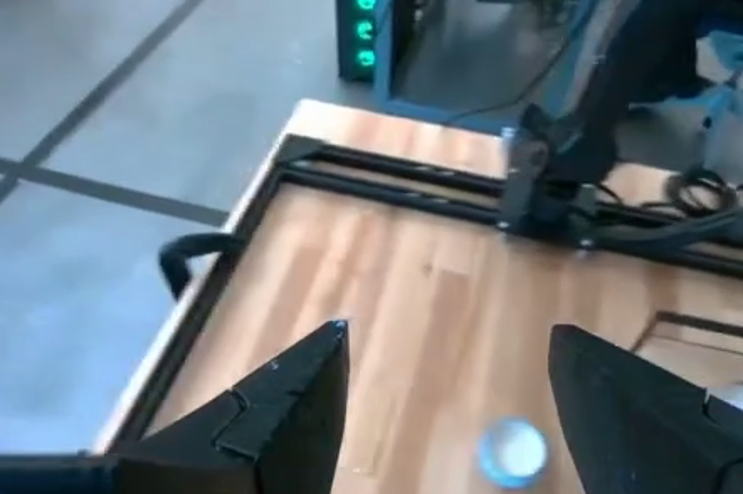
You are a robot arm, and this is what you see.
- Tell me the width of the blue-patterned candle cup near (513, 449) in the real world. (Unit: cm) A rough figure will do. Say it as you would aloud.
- Seven centimetres
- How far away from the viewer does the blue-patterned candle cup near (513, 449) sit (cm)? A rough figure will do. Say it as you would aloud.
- Fifty-three centimetres
